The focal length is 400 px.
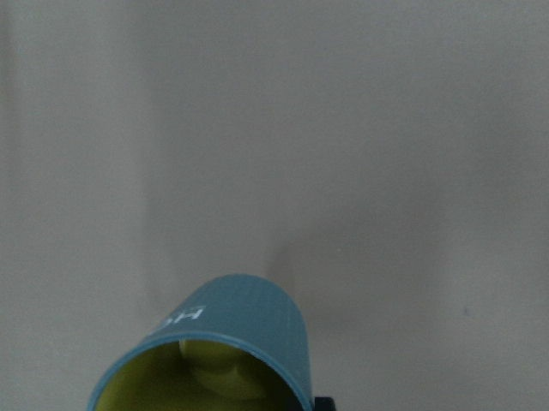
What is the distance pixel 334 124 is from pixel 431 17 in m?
0.082

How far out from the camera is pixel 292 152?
25.2 centimetres

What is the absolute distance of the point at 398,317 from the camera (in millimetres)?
240

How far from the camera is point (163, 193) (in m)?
0.275

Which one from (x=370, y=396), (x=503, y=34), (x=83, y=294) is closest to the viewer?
(x=503, y=34)

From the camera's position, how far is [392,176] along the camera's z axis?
23.8 centimetres

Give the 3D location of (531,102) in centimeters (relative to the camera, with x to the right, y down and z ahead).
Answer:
(14.1, -5.6, 21.9)

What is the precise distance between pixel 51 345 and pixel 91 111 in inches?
7.11

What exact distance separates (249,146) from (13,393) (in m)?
0.275

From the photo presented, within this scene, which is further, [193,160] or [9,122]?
[9,122]

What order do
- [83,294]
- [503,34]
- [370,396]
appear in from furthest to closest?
1. [83,294]
2. [370,396]
3. [503,34]

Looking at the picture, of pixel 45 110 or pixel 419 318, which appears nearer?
pixel 419 318

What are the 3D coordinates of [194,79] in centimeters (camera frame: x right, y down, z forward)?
(-5.5, -8.4, 26.6)

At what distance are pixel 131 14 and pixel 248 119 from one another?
0.114 metres

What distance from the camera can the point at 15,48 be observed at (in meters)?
0.301

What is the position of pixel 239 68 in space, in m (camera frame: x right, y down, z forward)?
(-0.023, -0.089, 0.258)

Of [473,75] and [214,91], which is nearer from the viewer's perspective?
[473,75]

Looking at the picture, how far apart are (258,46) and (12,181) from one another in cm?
21.6

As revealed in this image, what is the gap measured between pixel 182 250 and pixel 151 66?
129 mm

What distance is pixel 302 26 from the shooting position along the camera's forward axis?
0.248 metres

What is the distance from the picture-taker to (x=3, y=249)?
0.311 meters

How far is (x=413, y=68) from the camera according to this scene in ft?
0.764

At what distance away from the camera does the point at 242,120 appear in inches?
10.20
